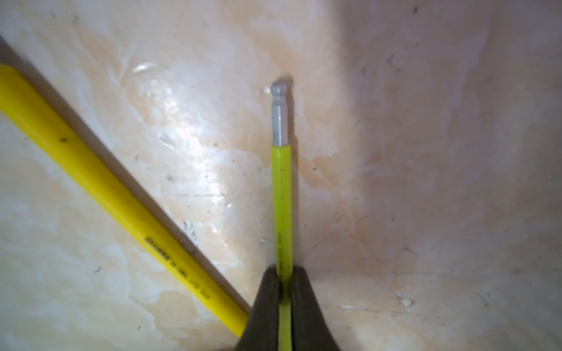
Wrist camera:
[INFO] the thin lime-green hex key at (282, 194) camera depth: 7.2 centimetres
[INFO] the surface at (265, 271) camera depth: 9.1 centimetres
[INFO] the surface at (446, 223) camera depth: 8.6 centimetres
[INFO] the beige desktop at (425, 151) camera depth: 7.3 centimetres
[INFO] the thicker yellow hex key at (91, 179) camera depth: 6.8 centimetres
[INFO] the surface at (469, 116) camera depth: 6.9 centimetres
